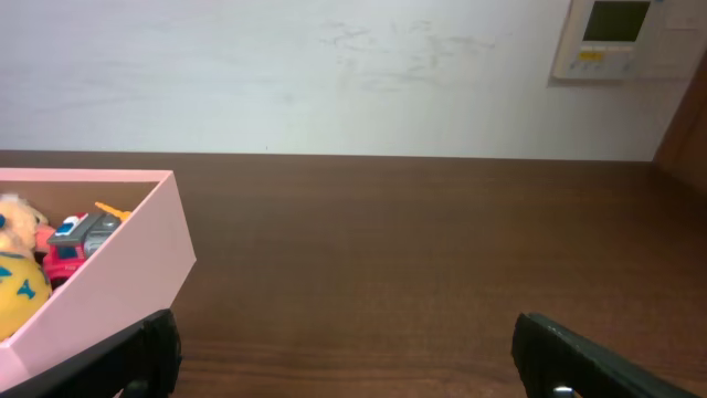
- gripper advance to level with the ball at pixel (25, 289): 11.4 cm
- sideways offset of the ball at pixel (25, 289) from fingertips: left 21.4 cm
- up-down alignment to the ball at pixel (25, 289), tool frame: down 8.1 cm
